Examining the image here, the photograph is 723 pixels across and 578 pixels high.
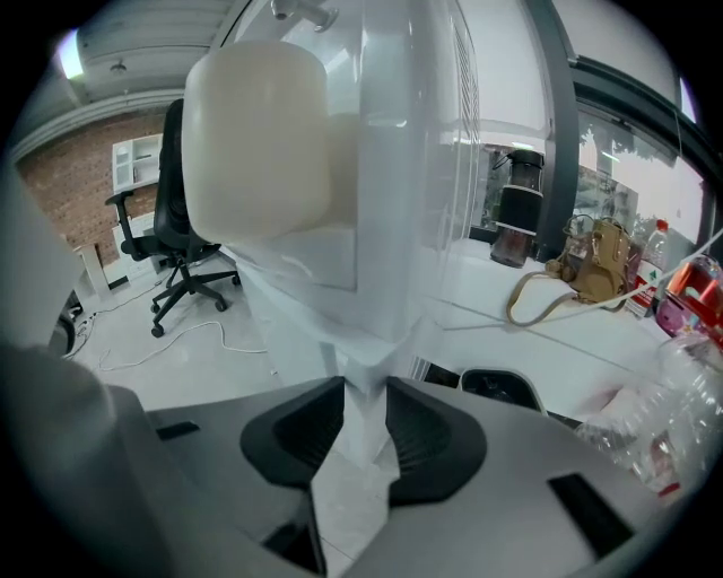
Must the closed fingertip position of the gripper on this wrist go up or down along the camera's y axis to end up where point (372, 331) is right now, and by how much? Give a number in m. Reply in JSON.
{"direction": "up", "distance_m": 0.028}

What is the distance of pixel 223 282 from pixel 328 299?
1.469 m

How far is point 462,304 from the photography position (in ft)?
1.083

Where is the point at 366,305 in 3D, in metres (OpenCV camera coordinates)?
(0.002, 0.008, 0.102)

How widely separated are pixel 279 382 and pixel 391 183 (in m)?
0.590

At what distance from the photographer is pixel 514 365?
298mm

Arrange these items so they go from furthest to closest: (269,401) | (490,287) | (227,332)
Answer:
(227,332)
(490,287)
(269,401)

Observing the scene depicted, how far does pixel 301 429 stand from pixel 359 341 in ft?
0.195

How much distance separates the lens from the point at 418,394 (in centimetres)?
7.6

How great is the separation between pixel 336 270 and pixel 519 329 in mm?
387

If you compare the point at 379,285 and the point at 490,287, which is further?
the point at 490,287

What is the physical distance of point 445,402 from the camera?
0.064 meters

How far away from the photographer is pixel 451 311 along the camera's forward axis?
348 millimetres

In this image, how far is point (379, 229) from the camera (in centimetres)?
8.1

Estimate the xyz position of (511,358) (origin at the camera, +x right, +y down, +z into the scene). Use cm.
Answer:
(33.4, 14.9, 29.8)

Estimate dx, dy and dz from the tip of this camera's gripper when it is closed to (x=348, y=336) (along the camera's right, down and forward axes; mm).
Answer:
(-2, -24, 3)

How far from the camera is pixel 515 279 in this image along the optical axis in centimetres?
26.4

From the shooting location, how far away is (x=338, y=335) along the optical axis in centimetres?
11.1

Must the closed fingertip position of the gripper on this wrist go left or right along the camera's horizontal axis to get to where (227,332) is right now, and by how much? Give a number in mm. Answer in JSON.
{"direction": "left", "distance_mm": 620}

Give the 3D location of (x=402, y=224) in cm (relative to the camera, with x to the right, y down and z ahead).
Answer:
(1.9, -3.3, 7.7)

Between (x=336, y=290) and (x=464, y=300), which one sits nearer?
(x=336, y=290)

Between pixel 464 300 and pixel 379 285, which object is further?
pixel 464 300

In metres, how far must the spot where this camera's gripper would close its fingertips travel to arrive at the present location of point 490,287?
0.325

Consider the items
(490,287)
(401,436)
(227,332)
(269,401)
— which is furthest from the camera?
(227,332)

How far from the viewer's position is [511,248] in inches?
11.75

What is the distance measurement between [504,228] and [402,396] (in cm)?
43.0

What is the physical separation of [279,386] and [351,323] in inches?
19.88
